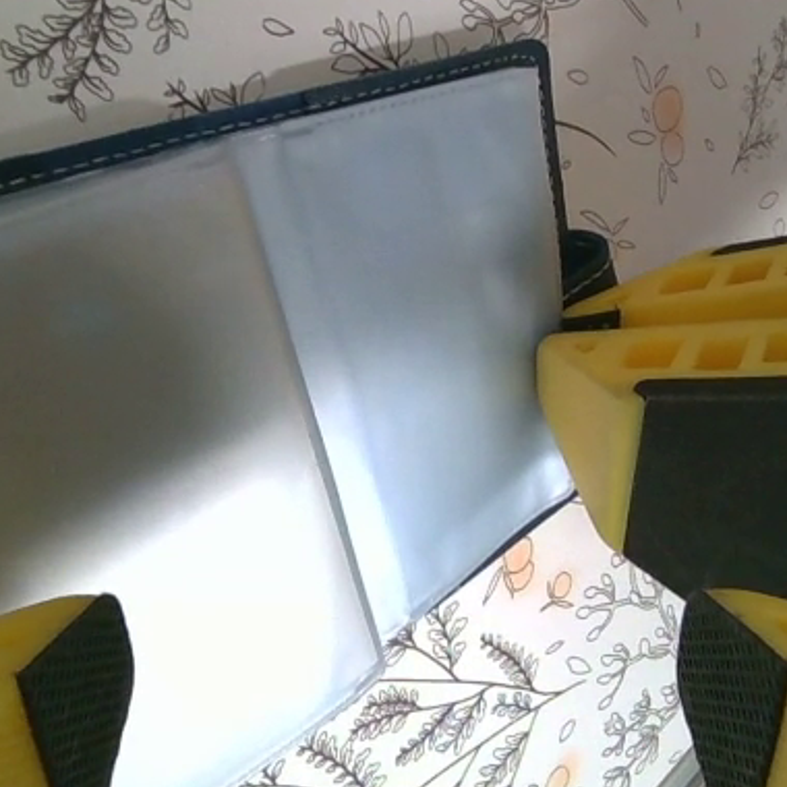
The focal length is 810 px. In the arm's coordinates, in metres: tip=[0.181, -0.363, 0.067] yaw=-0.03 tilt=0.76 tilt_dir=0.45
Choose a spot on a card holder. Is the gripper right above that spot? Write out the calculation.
Card holder: at (199, 369)
Where the gripper would land: (230, 531)
Gap right in the picture ≈ -0.005 m
Gap up in the picture ≈ 0.026 m
Picture right, in the arm's axes = (cos(yaw), sin(yaw)) = (cos(-0.03), sin(-0.03)) = (1.000, -0.030)
Picture up, in the arm's axes = (-sin(yaw), cos(yaw)) = (0.030, 1.000)
Move = gap right × picture right + gap up × picture up = -0.005 × (1.000, -0.030) + 0.026 × (0.030, 1.000) = (-0.004, 0.026) m
Target = tip + move = (0.181, -0.363) + (-0.004, 0.026) = (0.177, -0.337) m
Distance to move = √((-0.004)² + 0.026²) = 0.026 m
Lined up (within 0.02 m)? 0.026 ≥ 0.02, so no
